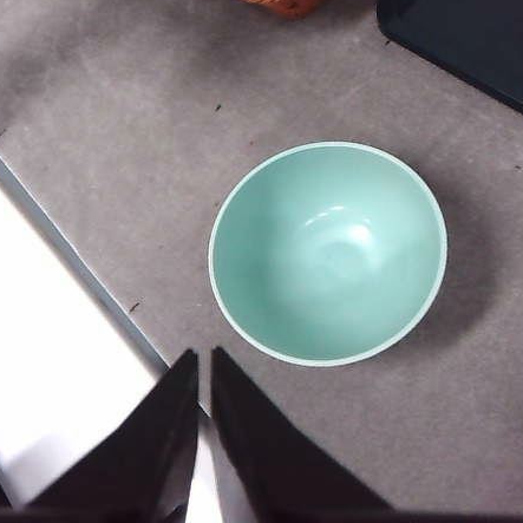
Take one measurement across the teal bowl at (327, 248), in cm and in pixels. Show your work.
Actual span ≈ 12.3 cm
Edges: (209, 253), (445, 253)
Span in pixels = 445 - 209 = 236 px
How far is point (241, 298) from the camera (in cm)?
30.6
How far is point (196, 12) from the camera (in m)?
0.431
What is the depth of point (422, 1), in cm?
35.1
